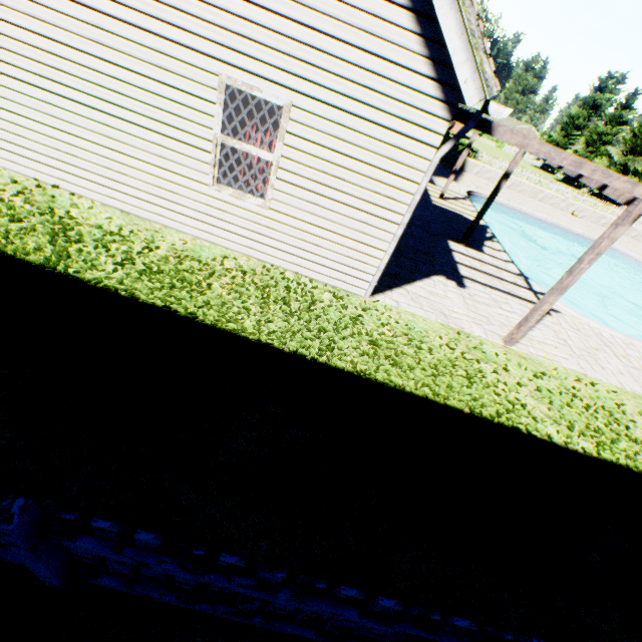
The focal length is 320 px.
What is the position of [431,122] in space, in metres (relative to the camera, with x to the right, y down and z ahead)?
(1.48, -2.65, 4.30)

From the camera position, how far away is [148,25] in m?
4.11

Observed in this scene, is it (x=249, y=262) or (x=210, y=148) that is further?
(x=249, y=262)

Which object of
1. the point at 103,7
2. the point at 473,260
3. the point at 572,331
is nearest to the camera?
the point at 103,7

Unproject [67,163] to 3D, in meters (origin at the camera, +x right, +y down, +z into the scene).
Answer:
(-4.24, -2.64, 5.37)

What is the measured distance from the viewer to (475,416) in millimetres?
4559

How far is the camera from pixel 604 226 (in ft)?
75.6

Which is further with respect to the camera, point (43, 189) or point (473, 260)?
point (473, 260)

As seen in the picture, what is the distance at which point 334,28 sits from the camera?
3873 millimetres

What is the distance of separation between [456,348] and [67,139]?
291 inches

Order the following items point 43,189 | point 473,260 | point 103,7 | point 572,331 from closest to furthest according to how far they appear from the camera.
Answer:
point 103,7
point 43,189
point 572,331
point 473,260

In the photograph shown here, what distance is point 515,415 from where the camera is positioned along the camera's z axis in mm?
4820

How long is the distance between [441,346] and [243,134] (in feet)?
15.8

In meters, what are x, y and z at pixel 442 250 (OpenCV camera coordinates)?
(3.57, -2.07, 9.41)

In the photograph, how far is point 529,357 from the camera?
651 centimetres

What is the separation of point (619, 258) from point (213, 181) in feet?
79.2

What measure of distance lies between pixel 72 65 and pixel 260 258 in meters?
3.68

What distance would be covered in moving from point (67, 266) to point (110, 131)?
2356 mm

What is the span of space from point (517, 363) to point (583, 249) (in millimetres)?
18993

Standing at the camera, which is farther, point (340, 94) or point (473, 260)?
point (473, 260)

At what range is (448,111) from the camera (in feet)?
13.8

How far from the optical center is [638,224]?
2564 cm

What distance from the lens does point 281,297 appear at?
5.29 meters
